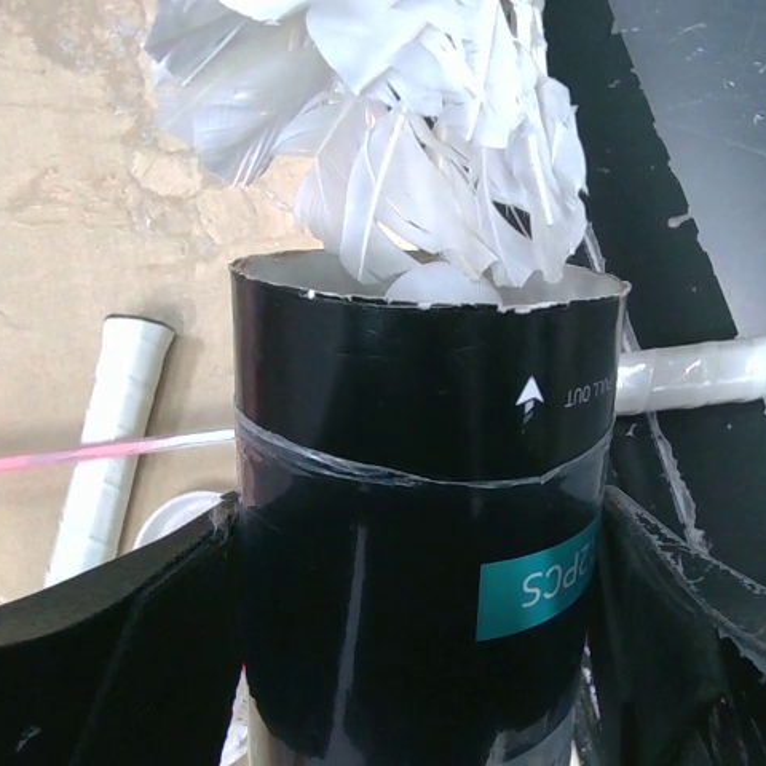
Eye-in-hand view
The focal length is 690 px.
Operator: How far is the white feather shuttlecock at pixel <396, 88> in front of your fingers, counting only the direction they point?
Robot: Estimated 1.3 centimetres.
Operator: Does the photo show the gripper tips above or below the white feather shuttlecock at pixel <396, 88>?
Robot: The gripper tips appear below the white feather shuttlecock at pixel <396, 88> in the photo.
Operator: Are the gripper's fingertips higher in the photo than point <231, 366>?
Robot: No.
